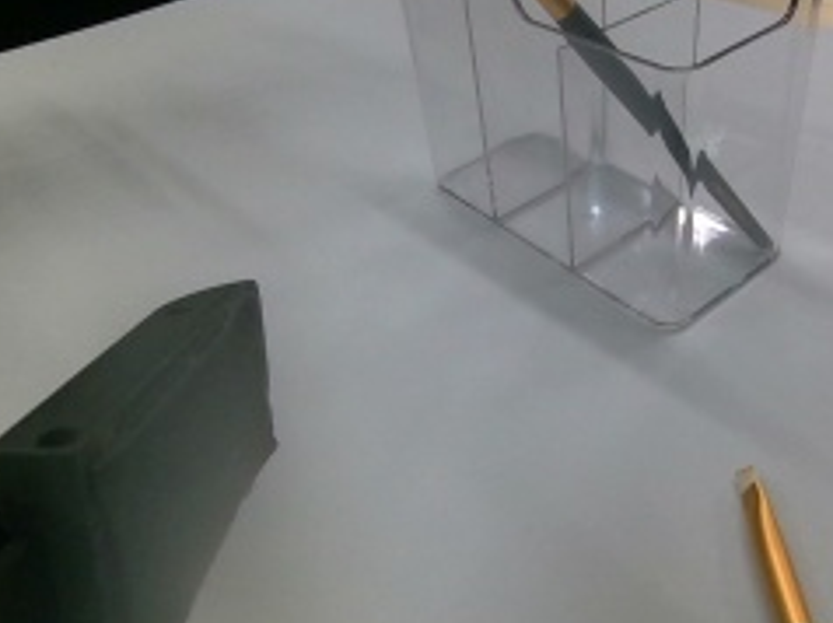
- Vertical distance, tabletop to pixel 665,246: 32 mm
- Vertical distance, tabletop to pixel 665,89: 80 mm
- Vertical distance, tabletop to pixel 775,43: 81 mm
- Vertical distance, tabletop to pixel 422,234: 0 mm
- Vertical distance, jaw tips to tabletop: 87 mm
